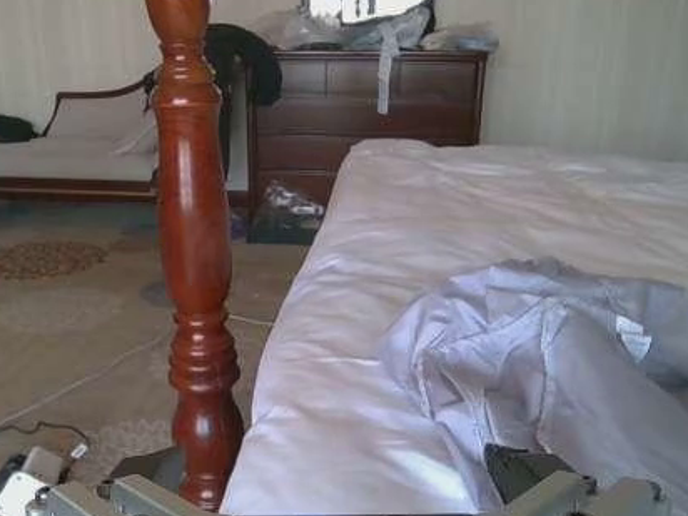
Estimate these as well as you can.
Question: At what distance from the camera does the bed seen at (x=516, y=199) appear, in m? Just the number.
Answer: 1.265

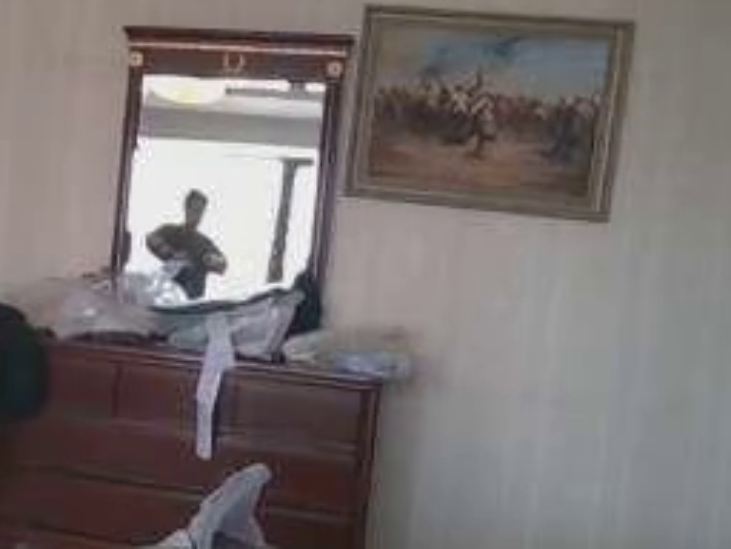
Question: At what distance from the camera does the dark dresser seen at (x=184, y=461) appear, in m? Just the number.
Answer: 3.255

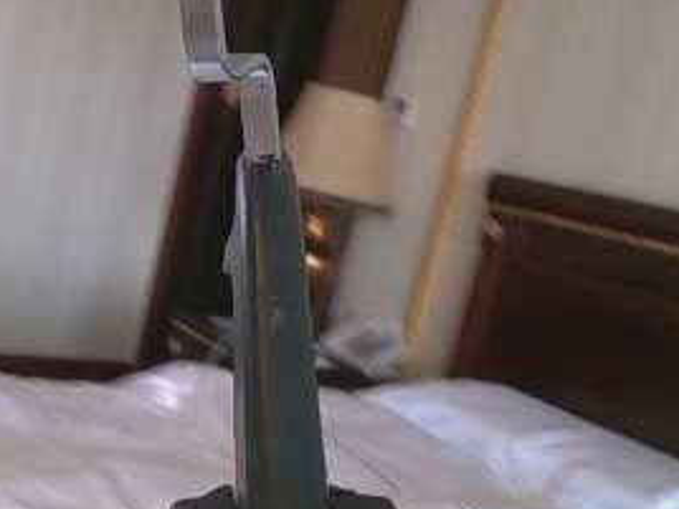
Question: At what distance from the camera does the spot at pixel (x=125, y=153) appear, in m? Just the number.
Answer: 4.027

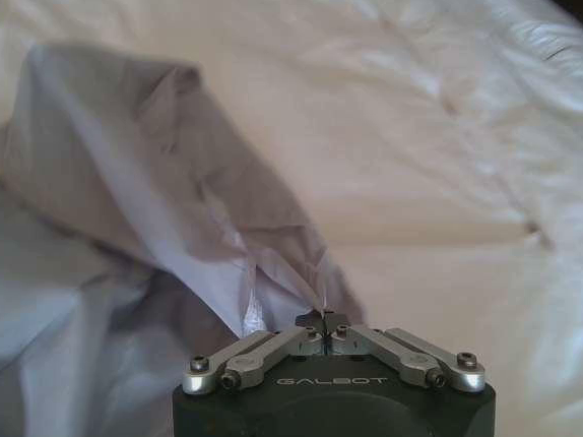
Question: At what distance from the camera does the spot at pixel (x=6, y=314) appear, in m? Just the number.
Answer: 0.164

